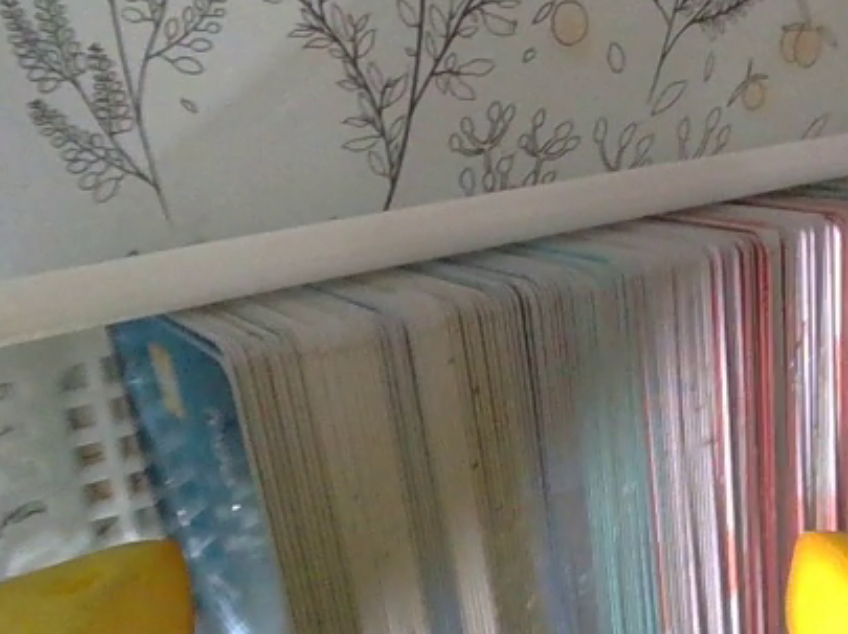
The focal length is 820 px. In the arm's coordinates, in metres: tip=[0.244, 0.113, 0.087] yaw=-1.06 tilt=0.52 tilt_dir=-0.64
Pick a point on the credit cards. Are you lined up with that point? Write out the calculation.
Credit cards: pixel (643, 455)
Going straight down, the gripper lands at: (419, 497)
Offset right in the image ≈ 0.037 m
Offset up in the image ≈ -0.003 m
Image right, in the arm's axes = (cos(yaw), sin(yaw)) = (cos(-1.06), sin(-1.06)) = (0.489, -0.872)
Image up, in the arm's axes = (-sin(yaw), cos(yaw)) = (0.872, 0.489)
Move = offset right · image right + offset up · image up = 0.037 · (0.489, -0.872) + (-0.003) · (0.872, 0.489) = (0.015, -0.034) m
Goal = tip + move = (0.244, 0.113) + (0.015, -0.034) = (0.259, 0.079) m
Distance to move = √(0.015² + (-0.034)²) = 0.037 m
Lined up (within 0.02 m)? 0.037 ≥ 0.02, so no
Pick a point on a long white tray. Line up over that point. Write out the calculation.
Long white tray: pixel (436, 241)
Going straight down, the gripper lands at: (419, 497)
Offset right in the image ≈ 0.010 m
Offset up in the image ≈ 0.031 m
Image right, in the arm's axes = (cos(yaw), sin(yaw)) = (cos(-1.06), sin(-1.06)) = (0.489, -0.872)
Image up, in the arm's axes = (-sin(yaw), cos(yaw)) = (0.872, 0.489)
Move = offset right · image right + offset up · image up = 0.010 · (0.489, -0.872) + 0.031 · (0.872, 0.489) = (0.032, 0.006) m
Goal = tip + move = (0.244, 0.113) + (0.032, 0.006) = (0.276, 0.119) m
Distance to move = √(0.032² + 0.006²) = 0.033 m
Lined up to begin with (within 0.02 m)? 0.033 ≥ 0.02, so no
